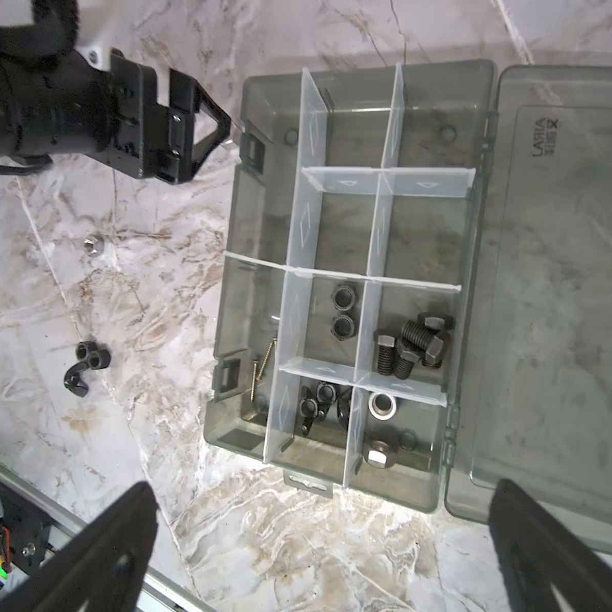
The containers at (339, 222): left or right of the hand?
right
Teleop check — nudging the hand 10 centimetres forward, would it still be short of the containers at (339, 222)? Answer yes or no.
Yes
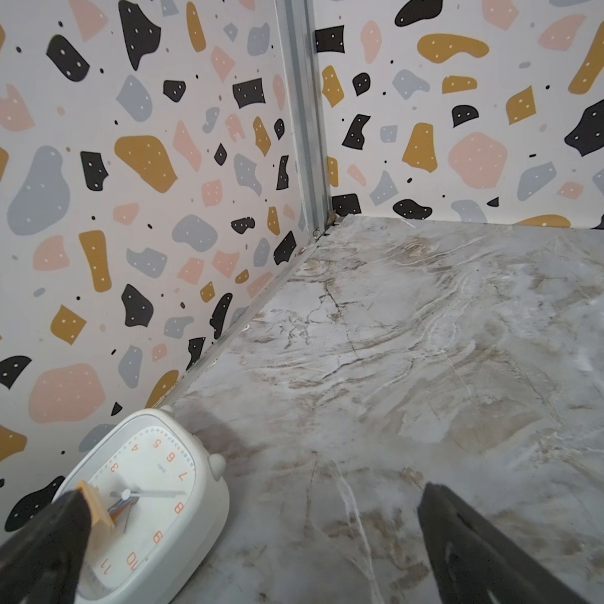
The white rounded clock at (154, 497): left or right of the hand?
left
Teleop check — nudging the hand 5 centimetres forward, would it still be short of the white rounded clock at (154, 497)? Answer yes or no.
Yes
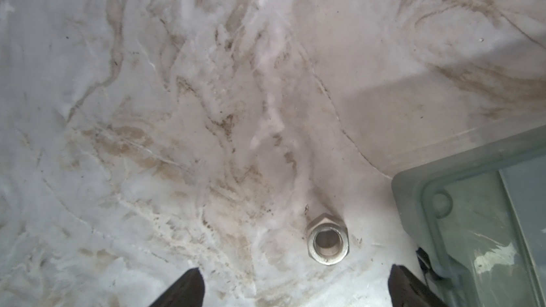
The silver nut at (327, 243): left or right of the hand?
right
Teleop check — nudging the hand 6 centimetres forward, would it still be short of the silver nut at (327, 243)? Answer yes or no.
No
